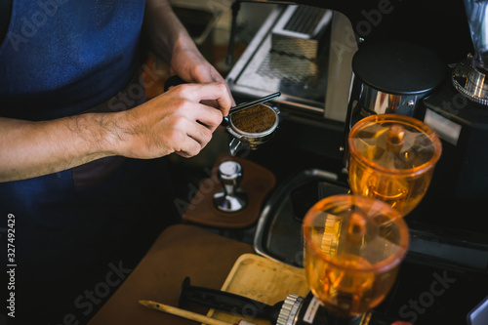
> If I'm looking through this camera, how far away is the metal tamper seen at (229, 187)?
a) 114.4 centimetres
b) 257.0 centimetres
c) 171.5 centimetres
a
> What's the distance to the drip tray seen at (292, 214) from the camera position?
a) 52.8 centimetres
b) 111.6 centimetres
b
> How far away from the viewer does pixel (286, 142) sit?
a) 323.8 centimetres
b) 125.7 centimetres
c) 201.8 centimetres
b
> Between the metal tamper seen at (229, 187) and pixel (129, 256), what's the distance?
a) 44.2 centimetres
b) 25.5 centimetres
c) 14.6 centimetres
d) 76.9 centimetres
b
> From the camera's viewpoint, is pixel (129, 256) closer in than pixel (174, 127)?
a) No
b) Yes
a
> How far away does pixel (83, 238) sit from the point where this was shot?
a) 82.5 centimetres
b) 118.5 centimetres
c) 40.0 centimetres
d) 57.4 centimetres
b
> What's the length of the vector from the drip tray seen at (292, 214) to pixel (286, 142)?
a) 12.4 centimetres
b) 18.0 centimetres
b
